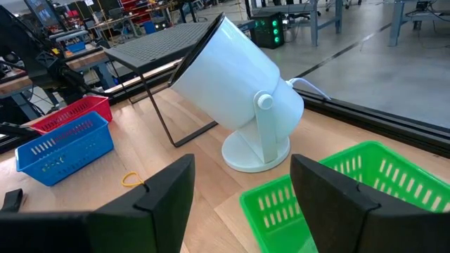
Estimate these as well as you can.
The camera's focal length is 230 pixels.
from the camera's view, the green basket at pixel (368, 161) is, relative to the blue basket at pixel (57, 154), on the right.
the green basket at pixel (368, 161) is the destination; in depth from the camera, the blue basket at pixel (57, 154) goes closer
